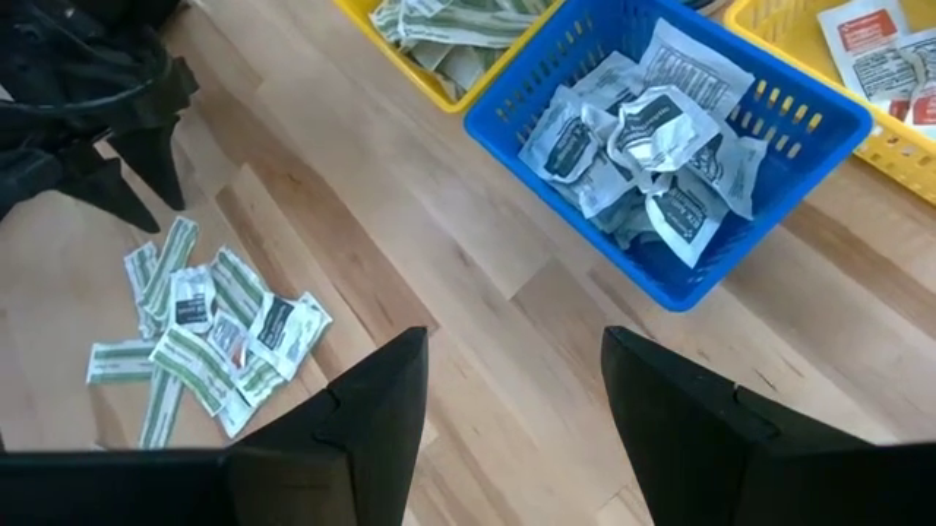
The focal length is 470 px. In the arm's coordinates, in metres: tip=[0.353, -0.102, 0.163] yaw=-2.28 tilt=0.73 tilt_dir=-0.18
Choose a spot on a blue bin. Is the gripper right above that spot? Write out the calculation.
Blue bin: at (688, 139)
Spot straight below the gripper: (622, 366)
Offset right in the picture ≈ 0.044 m
Offset up in the picture ≈ 0.099 m
Picture right, in the arm's axes = (cos(yaw), sin(yaw)) = (cos(-2.28), sin(-2.28)) = (-0.651, -0.759)
Picture up, in the arm's axes = (-sin(yaw), cos(yaw)) = (0.759, -0.651)
Move = offset right * picture right + offset up * picture up = 0.044 * (-0.651, -0.759) + 0.099 * (0.759, -0.651) = (0.046, -0.098) m
Target = tip + move = (0.353, -0.102) + (0.046, -0.098) = (0.399, -0.200) m
Distance to move = sqrt(0.046^2 + (-0.098)^2) = 0.108 m
Lined up (within 0.02 m)? 0.108 >= 0.02, so no
